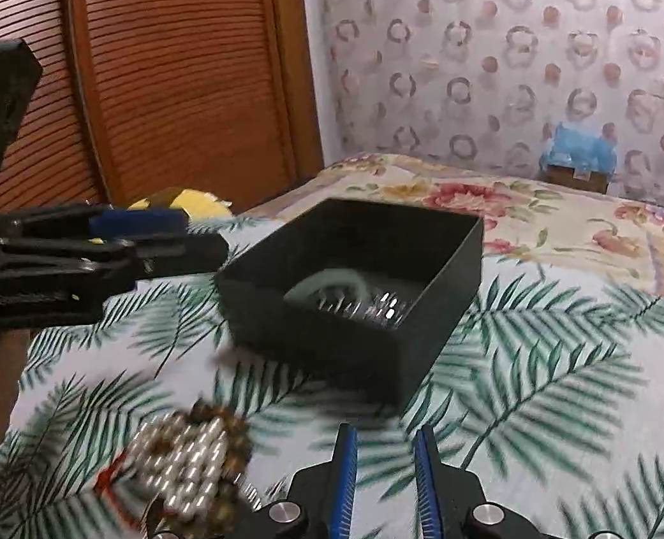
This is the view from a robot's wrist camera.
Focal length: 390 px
Can you tell how far the surface at column 372, row 253 is from the camera? Use millimetres. Answer in JSON.
Answer:
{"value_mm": 304}
Give me the direct distance from the surface at column 200, row 348 to the surface at column 524, row 452. Use millimetres. Answer in JSON.
Answer:
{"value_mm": 220}
How far is the surface at column 313, row 110 located from the surface at column 337, row 99? Use millimetres. Answer in JSON.
Answer:
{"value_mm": 166}
Please report the distance between the lens and the surface at column 560, row 130. Use millimetres. Answer in JSON.
Answer:
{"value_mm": 1642}
Depth of the surface at column 337, row 99 minus depth of the surface at column 524, row 452? Use millimetres. Answer in JSON.
Answer:
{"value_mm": 2074}
Not the pixel distance, the real one: how far is the surface at column 560, row 130 from the surface at column 372, row 253? Use millimetres. Answer in JSON.
Answer:
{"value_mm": 1862}
Depth of the surface at column 313, row 110 from the viewer? Use millimetres. Answer in JSON.
Answer:
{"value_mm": 2192}
